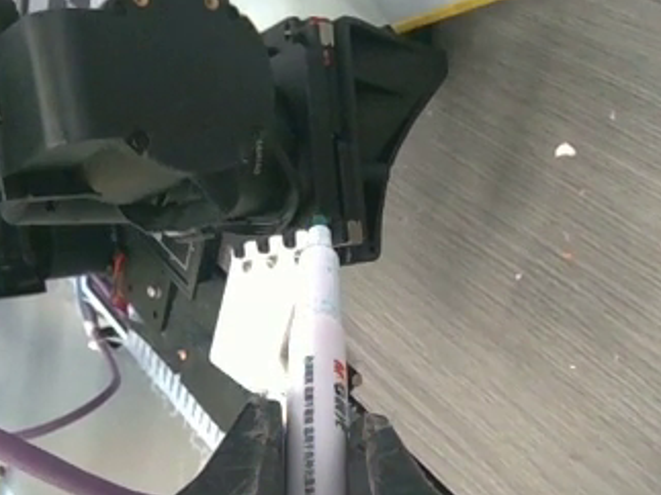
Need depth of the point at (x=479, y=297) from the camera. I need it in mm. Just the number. 436
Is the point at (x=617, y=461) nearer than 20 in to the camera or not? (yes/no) yes
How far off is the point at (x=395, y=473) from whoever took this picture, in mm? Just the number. 110
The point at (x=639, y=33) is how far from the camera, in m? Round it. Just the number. 0.36
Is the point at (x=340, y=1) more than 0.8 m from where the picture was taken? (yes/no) no
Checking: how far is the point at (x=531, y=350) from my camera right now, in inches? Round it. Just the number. 16
